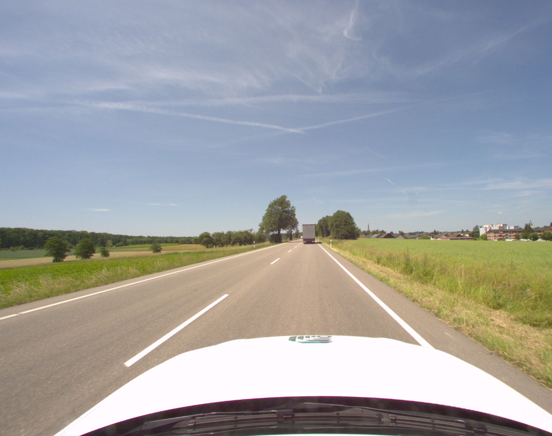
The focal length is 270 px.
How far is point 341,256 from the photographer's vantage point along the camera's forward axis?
19.7 metres

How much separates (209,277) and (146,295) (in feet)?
9.64

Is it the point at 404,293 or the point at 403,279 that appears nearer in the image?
the point at 404,293

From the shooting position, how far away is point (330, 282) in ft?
27.9

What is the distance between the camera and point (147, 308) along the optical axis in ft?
20.1

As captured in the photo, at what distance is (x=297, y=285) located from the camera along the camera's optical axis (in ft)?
27.0

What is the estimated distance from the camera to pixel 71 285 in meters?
10.7

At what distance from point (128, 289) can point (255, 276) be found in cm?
410

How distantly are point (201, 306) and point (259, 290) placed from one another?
2.00 meters

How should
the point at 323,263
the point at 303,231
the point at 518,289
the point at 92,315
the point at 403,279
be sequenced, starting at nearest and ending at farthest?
the point at 92,315 → the point at 518,289 → the point at 403,279 → the point at 323,263 → the point at 303,231

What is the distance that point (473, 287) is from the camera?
22.6 feet

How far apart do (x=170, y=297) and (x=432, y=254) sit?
15.7m

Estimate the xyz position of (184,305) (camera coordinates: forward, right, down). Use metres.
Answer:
(6.33, -2.07, 2.00)

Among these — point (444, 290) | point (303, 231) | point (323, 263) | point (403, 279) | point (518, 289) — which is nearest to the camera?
point (518, 289)

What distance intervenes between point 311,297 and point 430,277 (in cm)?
517

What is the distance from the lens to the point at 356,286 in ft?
25.3

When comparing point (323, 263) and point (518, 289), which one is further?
point (323, 263)

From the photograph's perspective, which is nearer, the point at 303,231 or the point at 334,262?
the point at 334,262

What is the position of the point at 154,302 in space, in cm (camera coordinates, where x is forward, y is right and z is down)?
(670, -288, 204)

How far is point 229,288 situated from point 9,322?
450cm

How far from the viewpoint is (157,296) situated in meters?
7.48

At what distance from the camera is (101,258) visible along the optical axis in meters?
53.5

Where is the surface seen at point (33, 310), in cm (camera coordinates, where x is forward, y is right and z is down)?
(639, -526, 202)
